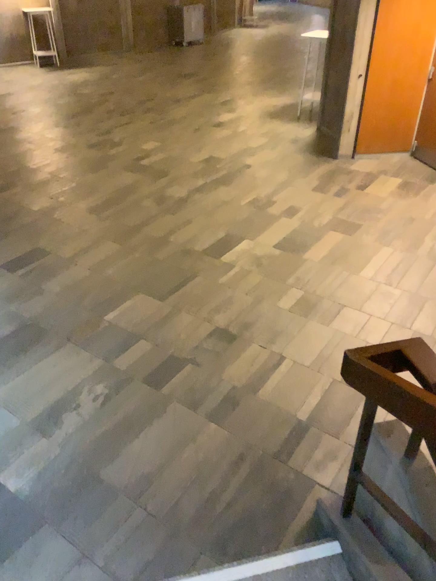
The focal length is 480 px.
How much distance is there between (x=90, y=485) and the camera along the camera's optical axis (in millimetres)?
2367

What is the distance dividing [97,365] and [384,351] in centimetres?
192

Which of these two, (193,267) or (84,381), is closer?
(84,381)

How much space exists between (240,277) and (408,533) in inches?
101

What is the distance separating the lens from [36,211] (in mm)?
4918

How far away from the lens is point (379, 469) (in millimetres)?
1985

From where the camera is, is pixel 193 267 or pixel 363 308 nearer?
pixel 363 308

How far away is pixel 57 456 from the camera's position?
2508 millimetres

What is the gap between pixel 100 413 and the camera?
2.75 m

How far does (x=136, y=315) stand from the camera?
3498 millimetres

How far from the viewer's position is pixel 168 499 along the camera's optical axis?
7.58 feet

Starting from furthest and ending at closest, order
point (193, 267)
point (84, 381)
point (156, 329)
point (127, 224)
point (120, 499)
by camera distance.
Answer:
point (127, 224), point (193, 267), point (156, 329), point (84, 381), point (120, 499)

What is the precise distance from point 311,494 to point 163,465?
2.45 ft

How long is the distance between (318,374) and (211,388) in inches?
26.5

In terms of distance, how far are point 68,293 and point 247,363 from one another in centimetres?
156

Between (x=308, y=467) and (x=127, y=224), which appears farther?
(x=127, y=224)

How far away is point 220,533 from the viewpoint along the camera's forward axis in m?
2.17

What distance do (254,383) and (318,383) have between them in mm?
386

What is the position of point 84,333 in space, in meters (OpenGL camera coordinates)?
(-0.92, -0.34, -3.33)

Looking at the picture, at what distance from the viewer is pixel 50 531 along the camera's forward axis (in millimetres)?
2174

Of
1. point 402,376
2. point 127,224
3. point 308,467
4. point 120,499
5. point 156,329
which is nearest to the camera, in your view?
point 402,376

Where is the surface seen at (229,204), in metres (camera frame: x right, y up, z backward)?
(0.13, 0.82, -4.97)

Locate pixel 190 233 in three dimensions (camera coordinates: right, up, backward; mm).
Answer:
(-246, 472, -4504)
